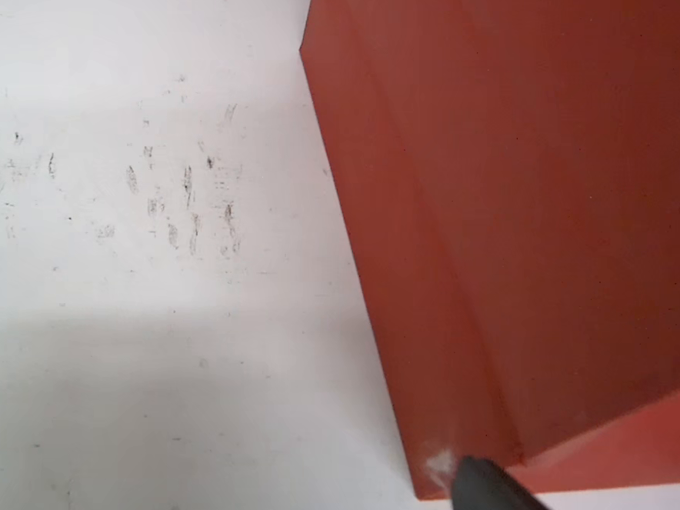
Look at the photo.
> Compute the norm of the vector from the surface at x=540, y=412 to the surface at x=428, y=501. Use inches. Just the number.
2.8
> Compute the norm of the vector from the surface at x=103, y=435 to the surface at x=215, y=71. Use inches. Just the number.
7.0
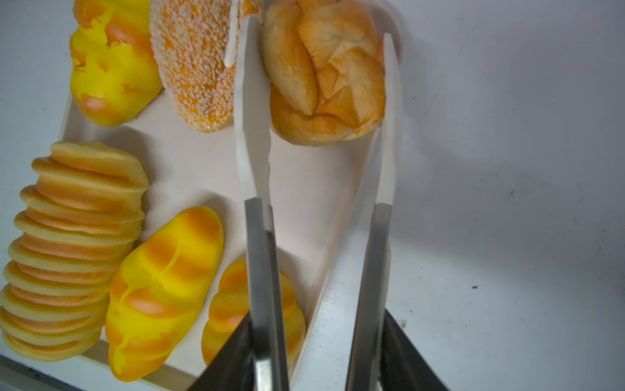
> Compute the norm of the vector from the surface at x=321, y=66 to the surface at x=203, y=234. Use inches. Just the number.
4.9
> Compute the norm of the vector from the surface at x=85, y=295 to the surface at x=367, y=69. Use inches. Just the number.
8.8
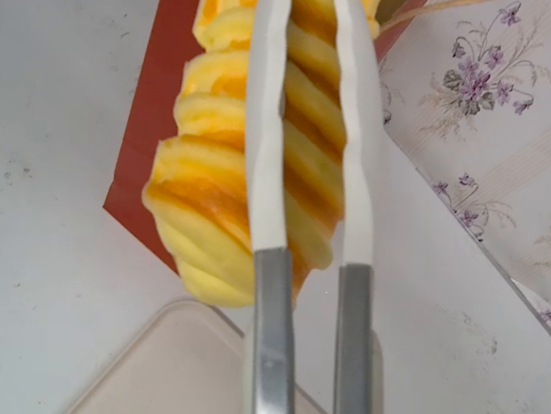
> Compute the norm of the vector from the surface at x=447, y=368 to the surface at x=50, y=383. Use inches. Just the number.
16.3
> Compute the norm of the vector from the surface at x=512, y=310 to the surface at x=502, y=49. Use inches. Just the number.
12.4
